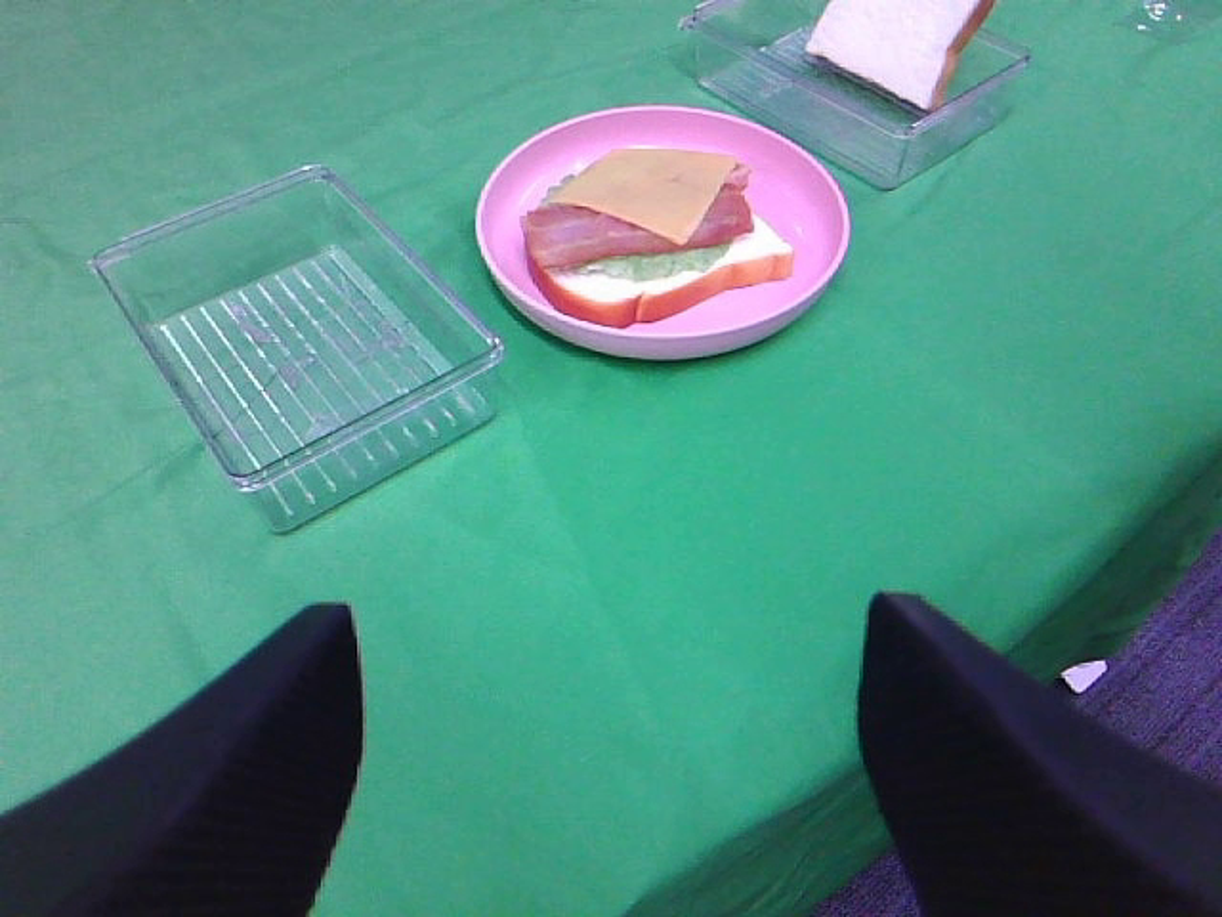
Poking the bread slice at (902, 46) so it drifts toward the sandwich at (652, 230): left or right side, as the camera sees it?
Right.
If a tracker's offset is estimated x minus true x (rightward positive), and it put the estimate on the bread slice at (902, 46) when the truth was the sandwich at (652, 230), is the offset positive or negative?
Positive.
If you crop this photo from the bottom edge upward, is the sandwich at (652, 230) the last of the two to be cut away, compared with the bread slice at (902, 46)?
No.
